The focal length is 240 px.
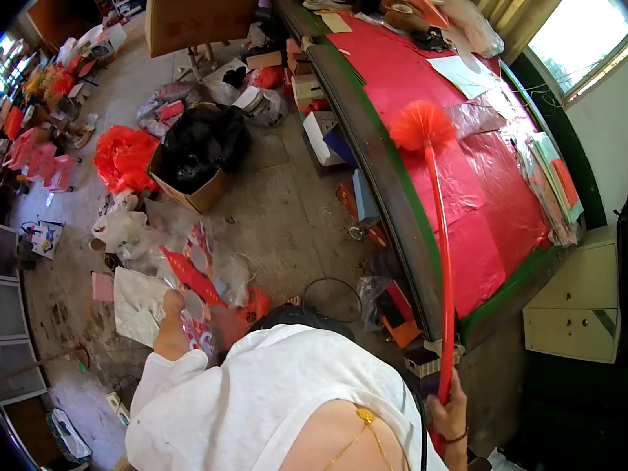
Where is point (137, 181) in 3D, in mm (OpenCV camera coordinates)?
(-1202, -366, 1296)

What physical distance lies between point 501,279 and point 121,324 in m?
1.951

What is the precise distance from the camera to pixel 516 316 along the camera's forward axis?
138.6 cm

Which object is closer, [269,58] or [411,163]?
[411,163]

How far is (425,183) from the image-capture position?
0.725 m

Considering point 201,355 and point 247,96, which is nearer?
point 201,355

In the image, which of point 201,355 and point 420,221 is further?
point 420,221

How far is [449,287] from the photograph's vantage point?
0.423 meters

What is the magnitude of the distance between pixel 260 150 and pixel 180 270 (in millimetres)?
1099

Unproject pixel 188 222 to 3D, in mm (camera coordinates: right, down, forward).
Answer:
(-751, -79, 1311)

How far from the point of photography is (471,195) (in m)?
0.722

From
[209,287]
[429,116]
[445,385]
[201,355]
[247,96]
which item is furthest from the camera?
[247,96]

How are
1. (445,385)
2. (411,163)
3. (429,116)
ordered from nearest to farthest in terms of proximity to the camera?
(445,385), (429,116), (411,163)

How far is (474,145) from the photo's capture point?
76.5 cm

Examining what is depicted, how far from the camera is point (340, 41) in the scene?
2.759 feet

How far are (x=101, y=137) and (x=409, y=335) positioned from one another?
2700 mm

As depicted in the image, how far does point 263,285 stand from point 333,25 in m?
1.478

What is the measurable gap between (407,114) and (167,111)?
163.4cm

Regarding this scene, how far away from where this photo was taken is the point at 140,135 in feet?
4.586

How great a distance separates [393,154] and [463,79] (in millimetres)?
768

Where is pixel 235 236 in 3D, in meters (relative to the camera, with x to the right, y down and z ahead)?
(-0.469, 0.007, 1.403)

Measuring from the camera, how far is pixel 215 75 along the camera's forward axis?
1.686 m

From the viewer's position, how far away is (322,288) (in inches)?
51.93
